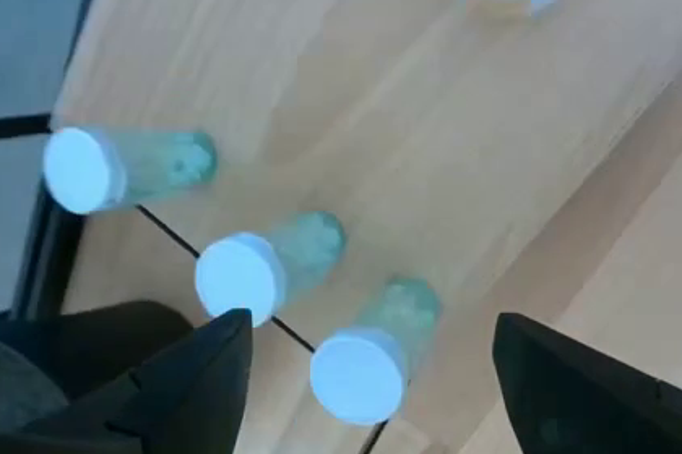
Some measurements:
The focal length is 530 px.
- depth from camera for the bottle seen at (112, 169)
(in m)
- 0.16 m
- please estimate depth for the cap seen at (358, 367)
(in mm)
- 138 mm
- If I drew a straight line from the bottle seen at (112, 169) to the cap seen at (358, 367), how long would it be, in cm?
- 9 cm
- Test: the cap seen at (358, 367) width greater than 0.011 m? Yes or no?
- yes
